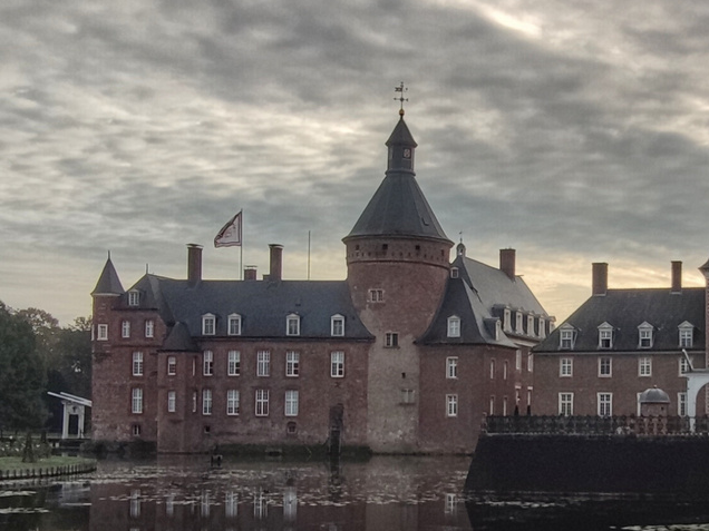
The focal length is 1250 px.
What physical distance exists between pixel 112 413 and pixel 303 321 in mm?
11223

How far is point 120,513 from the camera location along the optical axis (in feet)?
97.9

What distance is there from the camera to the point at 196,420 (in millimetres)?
68102

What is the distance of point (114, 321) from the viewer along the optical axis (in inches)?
2713

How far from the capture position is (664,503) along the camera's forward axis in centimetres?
3329

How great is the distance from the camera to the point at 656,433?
37.4m

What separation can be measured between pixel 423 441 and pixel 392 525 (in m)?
35.0

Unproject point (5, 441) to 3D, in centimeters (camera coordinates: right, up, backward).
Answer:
(-1589, -846, -6257)

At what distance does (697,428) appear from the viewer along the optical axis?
38.2m

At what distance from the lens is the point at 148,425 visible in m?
67.9

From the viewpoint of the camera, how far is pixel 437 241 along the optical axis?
61864mm

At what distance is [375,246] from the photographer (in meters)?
61.6

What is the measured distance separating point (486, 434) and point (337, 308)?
2797 centimetres

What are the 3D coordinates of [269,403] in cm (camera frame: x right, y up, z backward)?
(-410, -726, -6661)

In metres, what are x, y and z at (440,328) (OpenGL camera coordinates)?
(4.35, -3.10, -60.92)

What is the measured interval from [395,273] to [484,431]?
23.2 metres

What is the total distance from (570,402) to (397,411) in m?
8.93
